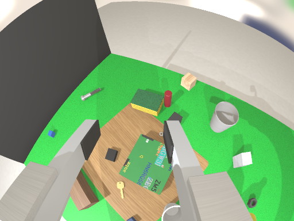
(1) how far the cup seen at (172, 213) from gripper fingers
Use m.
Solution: 0.354
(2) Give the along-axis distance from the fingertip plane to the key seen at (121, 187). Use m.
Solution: 0.139
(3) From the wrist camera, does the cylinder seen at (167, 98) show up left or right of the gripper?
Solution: right
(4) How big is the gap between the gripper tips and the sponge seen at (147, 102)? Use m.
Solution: 0.346
